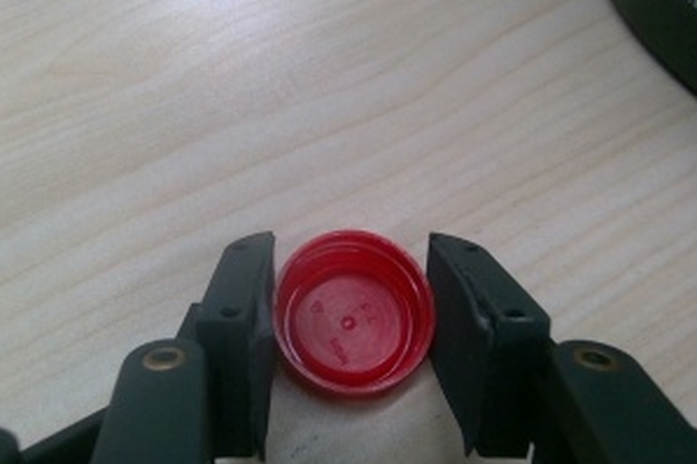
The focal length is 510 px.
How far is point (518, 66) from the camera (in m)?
0.143
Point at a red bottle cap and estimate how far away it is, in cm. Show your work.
Location: (353, 313)
Endpoints: (354, 232), (354, 395)
Size in the image = 395 - 232 = 163 px
Real size ≈ 3.1 cm
Depth = focal length * real size / size in the image = 510 * 3.1 / 163 = 9.7 cm
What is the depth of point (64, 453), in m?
0.064
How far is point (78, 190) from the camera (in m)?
0.125
